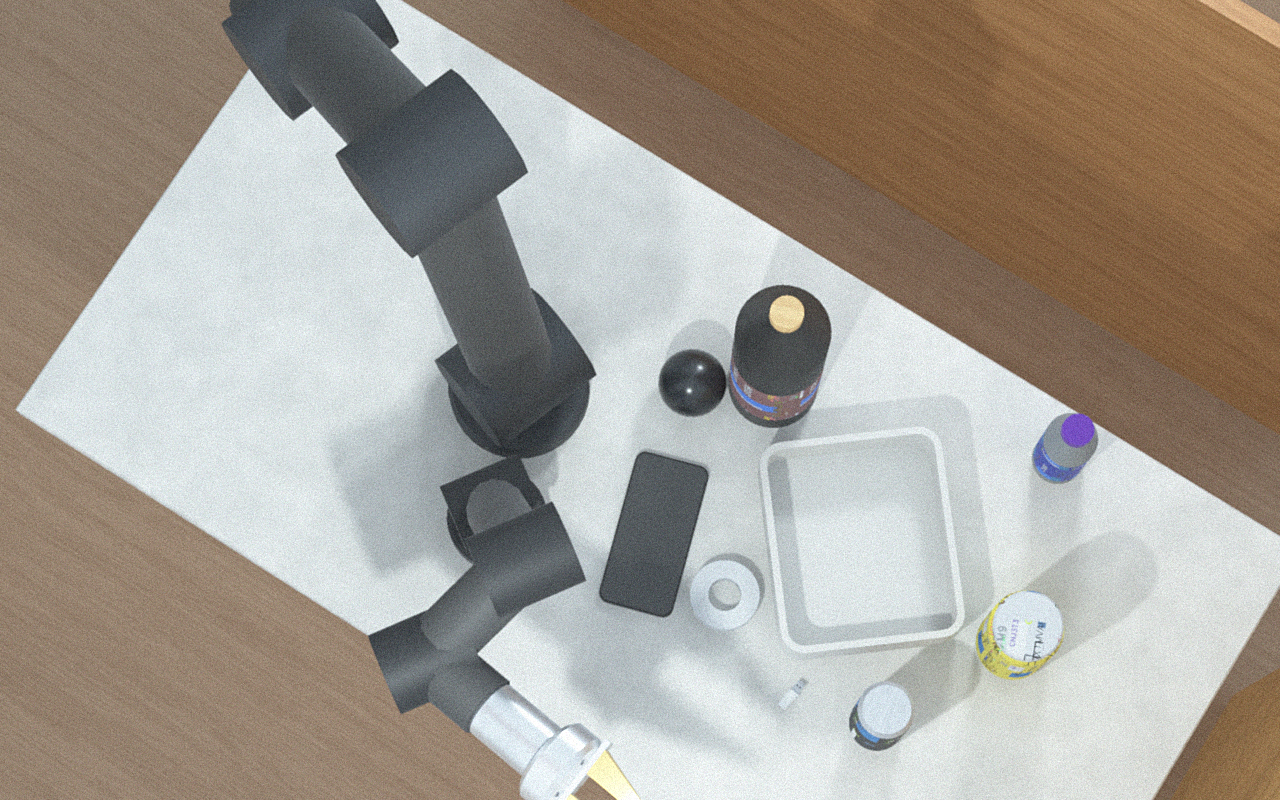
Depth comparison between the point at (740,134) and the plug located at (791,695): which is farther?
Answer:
the point at (740,134)
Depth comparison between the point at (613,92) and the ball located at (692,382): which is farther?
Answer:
the point at (613,92)
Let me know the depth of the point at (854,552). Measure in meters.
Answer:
3.03 metres
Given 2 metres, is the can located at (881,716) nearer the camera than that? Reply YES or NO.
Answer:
NO
